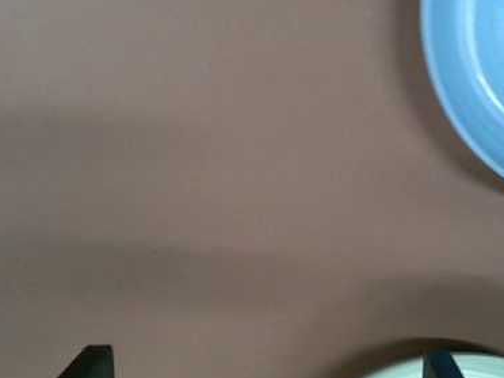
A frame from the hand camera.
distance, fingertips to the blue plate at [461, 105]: 160 mm
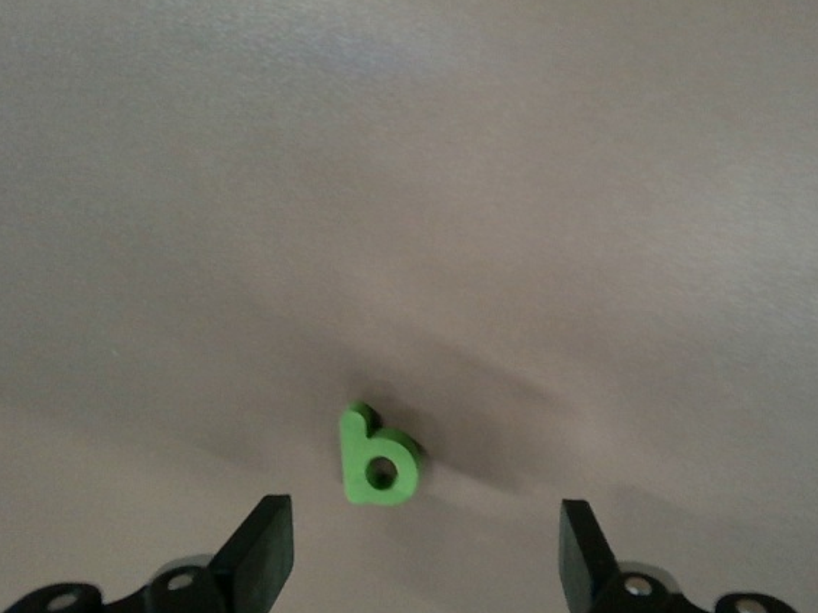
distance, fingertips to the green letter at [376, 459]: 30 mm
